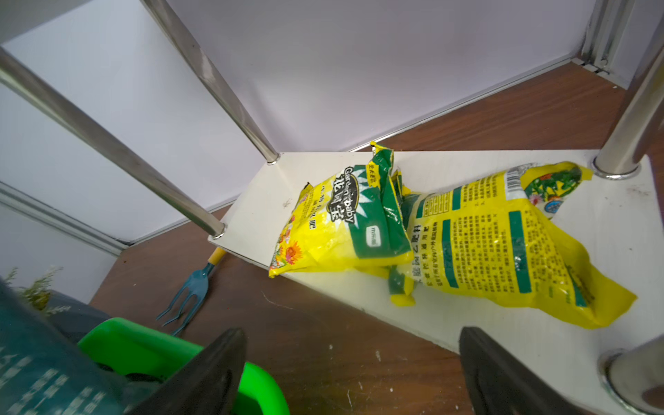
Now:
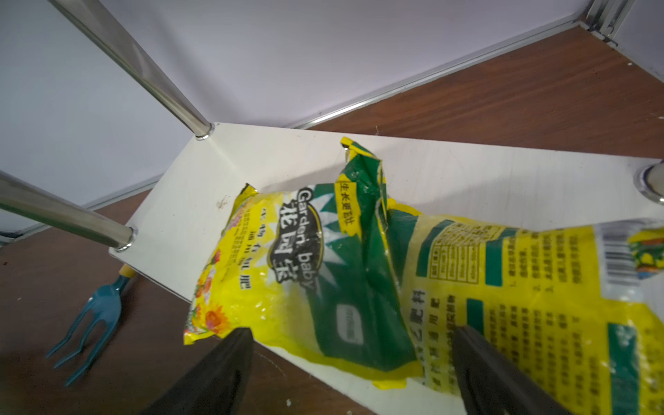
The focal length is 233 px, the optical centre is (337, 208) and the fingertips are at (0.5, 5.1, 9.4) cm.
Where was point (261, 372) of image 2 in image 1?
[309, 325]
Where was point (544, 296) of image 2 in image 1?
[480, 207]
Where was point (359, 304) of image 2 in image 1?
[379, 223]
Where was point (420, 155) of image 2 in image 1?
[430, 161]
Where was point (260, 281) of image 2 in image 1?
[321, 222]
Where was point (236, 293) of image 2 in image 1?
[306, 232]
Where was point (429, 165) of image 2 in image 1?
[436, 167]
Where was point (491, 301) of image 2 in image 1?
[454, 218]
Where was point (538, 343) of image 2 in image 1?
[477, 232]
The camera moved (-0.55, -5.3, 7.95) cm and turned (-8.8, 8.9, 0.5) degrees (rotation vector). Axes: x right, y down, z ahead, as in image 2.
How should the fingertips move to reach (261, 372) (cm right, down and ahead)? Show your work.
Match in image 1: (309, 325)
Lens distortion: small
Corrected for the turn = (309, 325) rotated by (8.8, -8.9, -0.5) degrees = (275, 286)
Disparity in y = 286 - 372 = -86 px
Pixels from centre = 286 - 208 = 78 px
Depth = (focal length * move down - pixels from centre * move ahead) / disparity = (233 * (-5.3) - 78 * 7.95) / (-86) = (-1234.9 - 620.1) / (-86) = -1855 / (-86) = 21.6 cm
Right of the camera: about -7.1 cm
Down from the camera: about 14.3 cm
Offset = (right, down, depth) - fingertips = (-7.1, 14.3, 21.6) - (0.5, 5.1, 9.4) = (-7.6, 9.2, 12.2) cm
Between the fingers? no
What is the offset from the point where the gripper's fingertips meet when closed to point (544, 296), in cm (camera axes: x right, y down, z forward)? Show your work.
Match in image 1: (480, 207)
Lens distortion: small
Corrected for the turn = (480, 207) rotated by (8.8, -8.9, -0.5) degrees = (435, 171)
Disparity in y = 171 - 296 = -125 px
Pixels from centre = 171 - 208 = -37 px
Depth = (focal length * move down - pixels from centre * move ahead) / disparity = (233 * (-5.3) - (-37) * 7.95) / (-125) = (-1234.9 - (-294.15)) / (-125) = -940.75 / (-125) = 7.5 cm
Right of the camera = (x - centre x) * depth / focal length = (544 - 337) * 7.5 / 233 = 6.7 cm
Down from the camera = (y - centre y) * depth / focal length = (296 - 208) * 7.5 / 233 = 2.8 cm
Offset = (right, down, depth) - fingertips = (6.7, 2.8, 7.5) - (0.5, 5.1, 9.4) = (6.2, -2.3, -1.9) cm
Between the fingers? no
